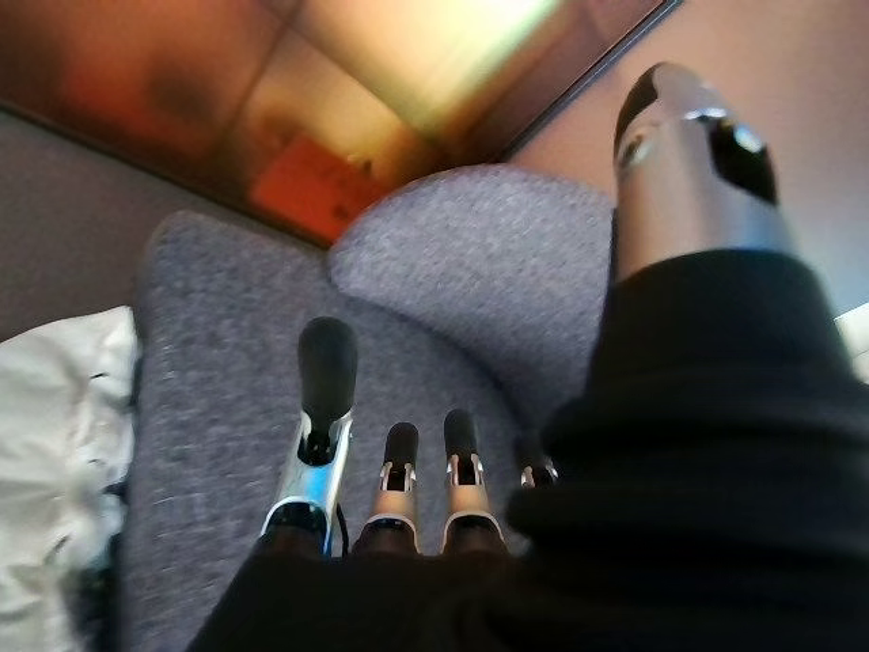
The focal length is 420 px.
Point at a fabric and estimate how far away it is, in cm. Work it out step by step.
Pixel: (490, 254)
Opposite edges: (445, 334), (558, 179)
Span in the image = √((558 − 445)² + (334 − 179)²) = 192 px
Actual span ≈ 27.2 cm
Depth = focal length × actual span ÷ span in the image = 420 × 27.2 ÷ 192 = 59.5 cm
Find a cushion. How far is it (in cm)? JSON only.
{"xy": [231, 291], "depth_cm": 41.1}
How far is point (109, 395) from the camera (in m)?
0.325
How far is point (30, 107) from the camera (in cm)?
72.9
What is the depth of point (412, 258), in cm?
54.0
